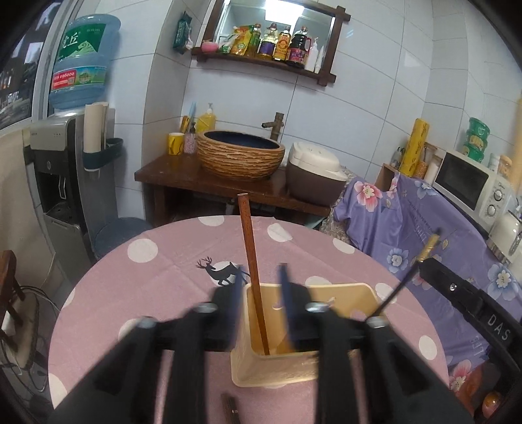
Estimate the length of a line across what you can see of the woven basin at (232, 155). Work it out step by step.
Actual span ≈ 33.4 cm
Edge pixels: (197, 149), (280, 163)
Apparent span = √((280 - 197)² + (163 - 149)²) = 84 px
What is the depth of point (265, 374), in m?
0.15
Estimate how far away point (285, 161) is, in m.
1.02
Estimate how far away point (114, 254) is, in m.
0.32
